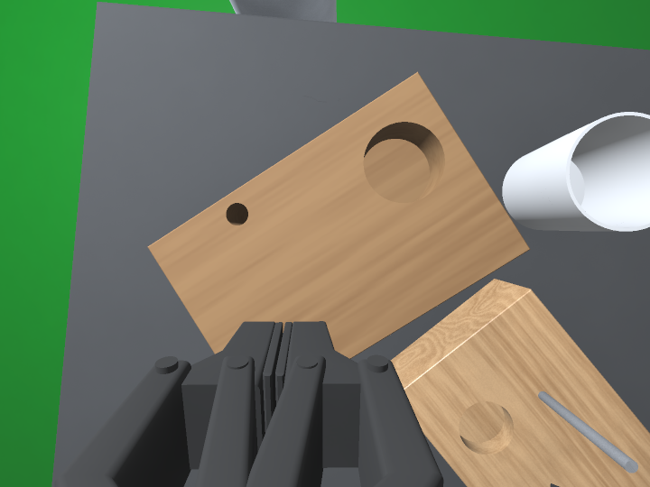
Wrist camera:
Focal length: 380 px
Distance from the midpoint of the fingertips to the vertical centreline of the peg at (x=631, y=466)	14.1 cm
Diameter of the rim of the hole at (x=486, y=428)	3.1 cm
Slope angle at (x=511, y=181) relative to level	88 deg
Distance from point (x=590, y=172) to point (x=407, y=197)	12.6 cm
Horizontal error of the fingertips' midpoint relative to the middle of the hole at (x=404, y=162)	8.7 cm
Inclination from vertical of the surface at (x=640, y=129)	1 deg
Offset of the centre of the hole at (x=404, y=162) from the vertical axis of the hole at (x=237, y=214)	9.1 cm
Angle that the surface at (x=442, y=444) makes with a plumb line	90 deg
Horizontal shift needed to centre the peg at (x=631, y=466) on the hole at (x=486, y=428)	3.7 cm
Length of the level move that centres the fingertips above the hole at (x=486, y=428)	12.4 cm
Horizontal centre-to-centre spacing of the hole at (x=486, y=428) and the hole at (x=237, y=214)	18.4 cm
